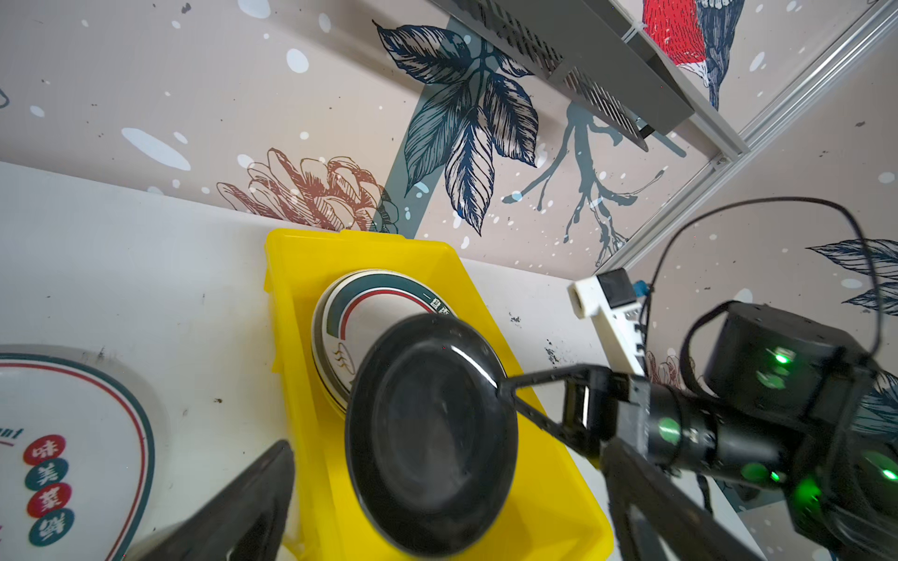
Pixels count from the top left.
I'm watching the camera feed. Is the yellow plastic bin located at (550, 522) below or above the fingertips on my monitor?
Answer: below
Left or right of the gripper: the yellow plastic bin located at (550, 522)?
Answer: right
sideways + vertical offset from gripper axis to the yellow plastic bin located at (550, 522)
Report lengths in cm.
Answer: right 10.8cm, down 27.1cm
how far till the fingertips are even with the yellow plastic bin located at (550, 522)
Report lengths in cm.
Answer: 11.9cm
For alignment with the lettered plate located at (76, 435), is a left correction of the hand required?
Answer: yep
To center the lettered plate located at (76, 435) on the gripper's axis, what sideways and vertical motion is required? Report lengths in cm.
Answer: left 27.1cm, down 11.6cm
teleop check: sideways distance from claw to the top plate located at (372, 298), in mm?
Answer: left 86mm
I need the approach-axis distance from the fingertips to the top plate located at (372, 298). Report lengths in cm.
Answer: 26.9cm
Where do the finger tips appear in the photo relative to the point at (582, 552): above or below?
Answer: above
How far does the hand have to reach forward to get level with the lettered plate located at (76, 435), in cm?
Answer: 9.9cm
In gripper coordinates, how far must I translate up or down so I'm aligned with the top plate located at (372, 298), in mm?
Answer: down 109mm
